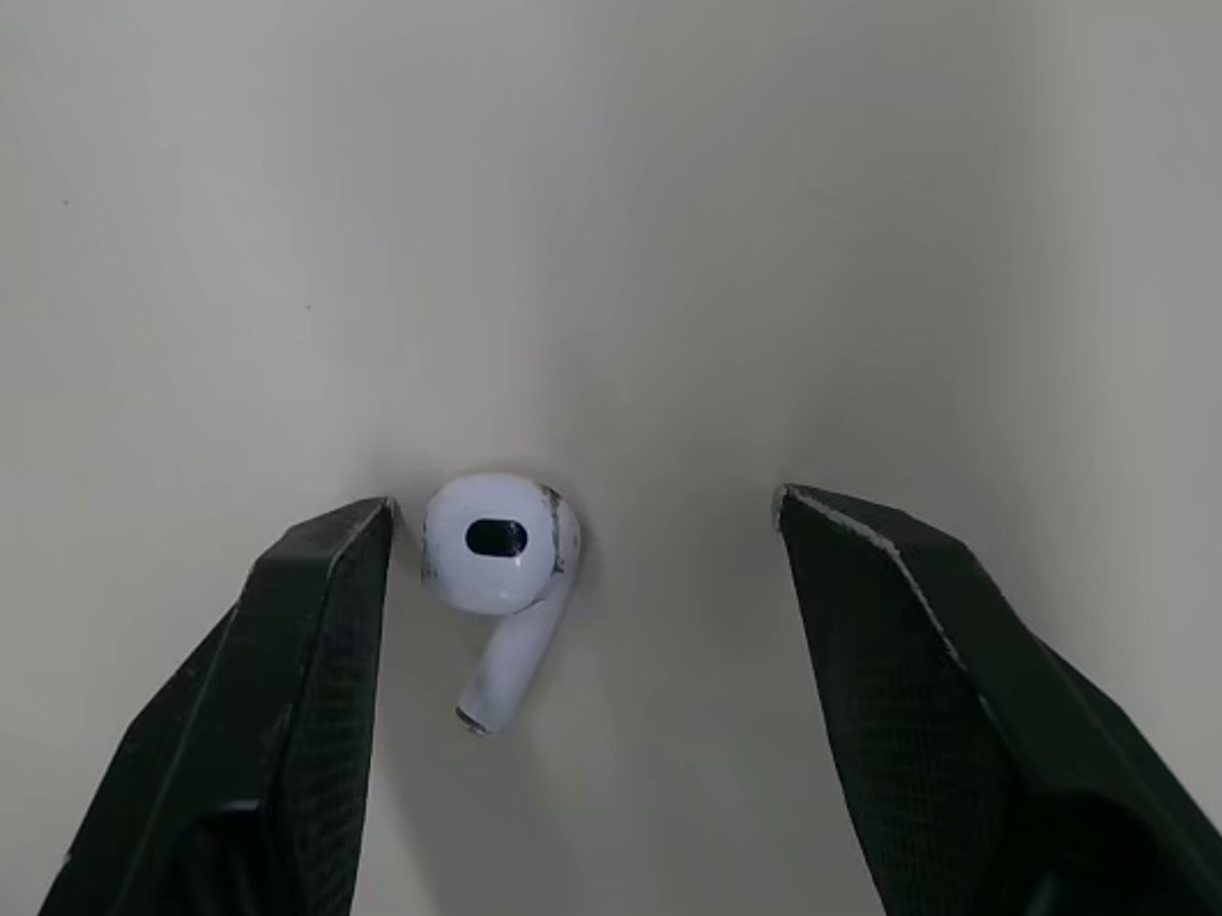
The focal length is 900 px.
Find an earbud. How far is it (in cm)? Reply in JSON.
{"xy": [500, 551], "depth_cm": 9.5}
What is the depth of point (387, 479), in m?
0.105
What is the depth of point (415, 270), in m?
0.099
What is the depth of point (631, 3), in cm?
9.0
